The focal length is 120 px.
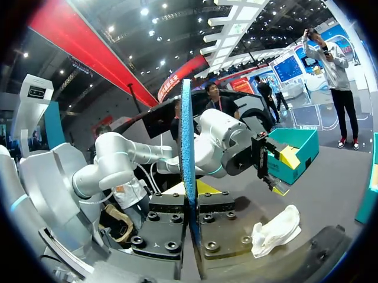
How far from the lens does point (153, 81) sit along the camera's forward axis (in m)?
6.014

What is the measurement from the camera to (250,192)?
0.547 metres

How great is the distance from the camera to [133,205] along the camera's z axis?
45.33 inches

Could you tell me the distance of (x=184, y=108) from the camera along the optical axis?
10.2 cm

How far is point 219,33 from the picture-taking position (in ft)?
15.188

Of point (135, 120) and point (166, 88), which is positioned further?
point (166, 88)

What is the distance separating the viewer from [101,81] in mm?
4255

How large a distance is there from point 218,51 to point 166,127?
19.016ft

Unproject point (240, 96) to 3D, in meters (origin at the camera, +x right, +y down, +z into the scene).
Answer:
(1.164, -0.954, 2.715)

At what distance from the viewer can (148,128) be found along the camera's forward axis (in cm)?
270.4

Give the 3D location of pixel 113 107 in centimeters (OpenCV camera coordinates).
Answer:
(-391.2, -145.0, 530.1)

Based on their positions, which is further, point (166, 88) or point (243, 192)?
point (166, 88)

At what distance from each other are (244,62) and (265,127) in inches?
232.88

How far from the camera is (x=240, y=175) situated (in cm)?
75.1

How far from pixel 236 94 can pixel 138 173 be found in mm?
2854

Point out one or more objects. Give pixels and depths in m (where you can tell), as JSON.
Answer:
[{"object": "sneaker", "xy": [275, 231]}, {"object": "insole", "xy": [187, 130], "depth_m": 0.096}]

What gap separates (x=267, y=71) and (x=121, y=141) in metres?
8.227

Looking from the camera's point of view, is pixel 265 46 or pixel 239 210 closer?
pixel 239 210
